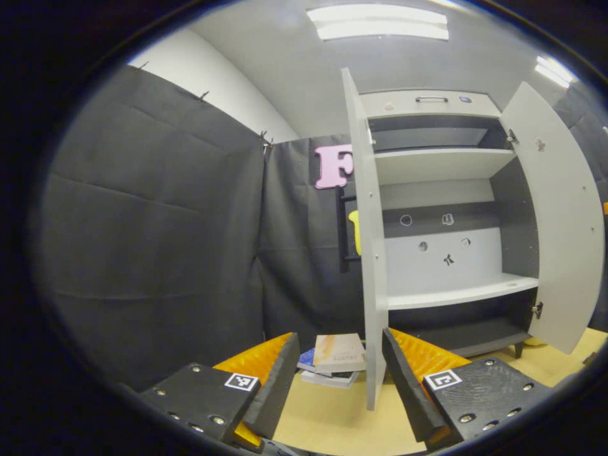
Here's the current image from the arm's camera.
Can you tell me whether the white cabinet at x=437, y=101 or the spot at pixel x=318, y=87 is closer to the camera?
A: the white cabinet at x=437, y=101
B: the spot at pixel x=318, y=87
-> A
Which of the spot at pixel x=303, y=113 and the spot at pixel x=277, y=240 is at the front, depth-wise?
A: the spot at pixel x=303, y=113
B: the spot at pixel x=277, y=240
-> B
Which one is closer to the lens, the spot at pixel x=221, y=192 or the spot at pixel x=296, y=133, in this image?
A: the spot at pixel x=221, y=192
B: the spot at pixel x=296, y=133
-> A
